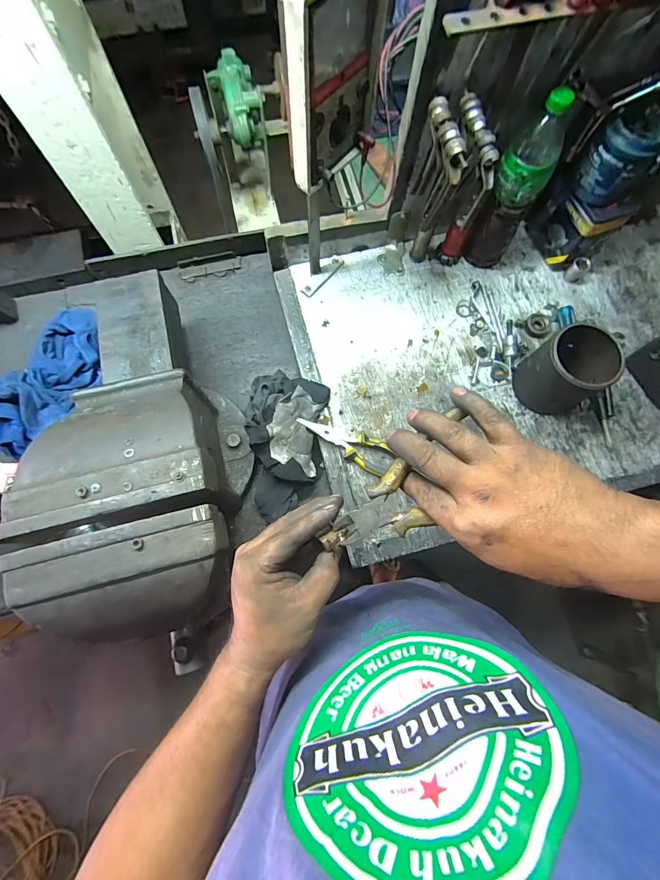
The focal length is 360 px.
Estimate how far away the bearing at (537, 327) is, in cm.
68.6
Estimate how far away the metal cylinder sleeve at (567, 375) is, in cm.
60.1
